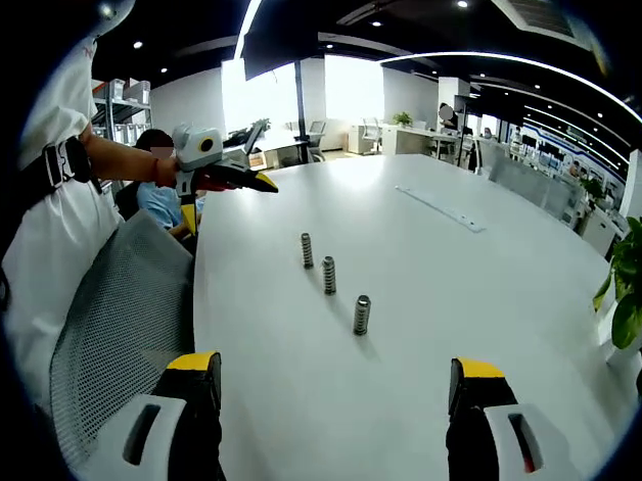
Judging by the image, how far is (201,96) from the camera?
3020 millimetres

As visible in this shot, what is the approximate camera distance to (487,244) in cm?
36.5

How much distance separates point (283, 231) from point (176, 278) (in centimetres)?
23.0

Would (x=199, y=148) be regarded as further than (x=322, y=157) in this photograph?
No

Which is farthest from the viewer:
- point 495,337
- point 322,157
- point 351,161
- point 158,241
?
point 322,157

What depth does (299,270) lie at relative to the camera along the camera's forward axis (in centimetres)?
33.4

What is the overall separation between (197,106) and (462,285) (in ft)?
15.32

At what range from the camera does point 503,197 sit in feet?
2.01

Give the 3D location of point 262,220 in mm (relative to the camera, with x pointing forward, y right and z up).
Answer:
(486, -135, 48)

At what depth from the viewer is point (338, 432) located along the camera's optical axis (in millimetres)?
138

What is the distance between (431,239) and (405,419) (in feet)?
1.08

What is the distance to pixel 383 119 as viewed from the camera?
4.56m

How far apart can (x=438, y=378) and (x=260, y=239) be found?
1.233ft

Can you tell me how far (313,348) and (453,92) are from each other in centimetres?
628.9

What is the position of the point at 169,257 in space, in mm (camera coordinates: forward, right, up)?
(322, -275, -26)

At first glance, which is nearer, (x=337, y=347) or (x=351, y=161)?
(x=337, y=347)

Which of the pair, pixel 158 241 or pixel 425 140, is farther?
pixel 425 140

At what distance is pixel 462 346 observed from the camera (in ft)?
0.64

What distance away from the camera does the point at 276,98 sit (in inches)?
139.24

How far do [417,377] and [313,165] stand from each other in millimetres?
840

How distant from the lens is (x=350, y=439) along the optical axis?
0.430ft

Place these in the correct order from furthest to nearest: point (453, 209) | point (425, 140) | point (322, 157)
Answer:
1. point (425, 140)
2. point (322, 157)
3. point (453, 209)

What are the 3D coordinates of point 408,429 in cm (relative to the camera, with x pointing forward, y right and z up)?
(13.1, 8.0, -17.3)
